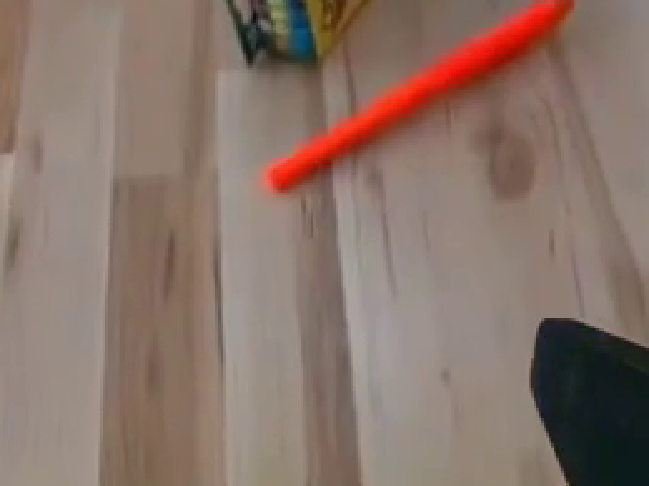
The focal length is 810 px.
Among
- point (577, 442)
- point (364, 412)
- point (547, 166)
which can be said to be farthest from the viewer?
point (547, 166)

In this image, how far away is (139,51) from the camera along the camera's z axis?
36.0 centimetres

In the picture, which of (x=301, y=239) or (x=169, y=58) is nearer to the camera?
(x=301, y=239)

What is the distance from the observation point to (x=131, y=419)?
0.941 feet

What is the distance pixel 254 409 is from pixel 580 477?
0.634 ft

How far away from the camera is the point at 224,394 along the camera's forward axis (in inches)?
11.43

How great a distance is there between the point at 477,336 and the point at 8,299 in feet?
0.583

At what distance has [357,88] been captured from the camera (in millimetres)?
345

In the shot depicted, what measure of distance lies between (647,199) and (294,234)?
12.8 cm

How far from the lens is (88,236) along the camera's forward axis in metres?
0.319

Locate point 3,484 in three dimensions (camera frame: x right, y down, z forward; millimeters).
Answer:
(-114, 87, 277)

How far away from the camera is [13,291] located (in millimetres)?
310

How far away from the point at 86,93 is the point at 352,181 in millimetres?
126

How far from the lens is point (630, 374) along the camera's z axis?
0.096m

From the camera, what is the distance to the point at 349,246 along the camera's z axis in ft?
1.031

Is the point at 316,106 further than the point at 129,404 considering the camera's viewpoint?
Yes

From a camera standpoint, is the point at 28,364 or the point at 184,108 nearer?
the point at 28,364

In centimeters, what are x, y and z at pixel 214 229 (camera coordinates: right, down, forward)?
(-4.4, -0.6, 32.0)

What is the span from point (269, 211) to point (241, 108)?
0.169 ft

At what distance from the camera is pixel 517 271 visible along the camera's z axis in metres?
0.308

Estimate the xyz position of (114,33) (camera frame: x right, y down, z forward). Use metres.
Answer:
(-0.098, -0.098, 0.366)

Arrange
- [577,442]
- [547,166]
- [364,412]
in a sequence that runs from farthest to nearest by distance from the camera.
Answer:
[547,166] > [364,412] > [577,442]

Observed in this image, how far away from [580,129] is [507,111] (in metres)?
0.027
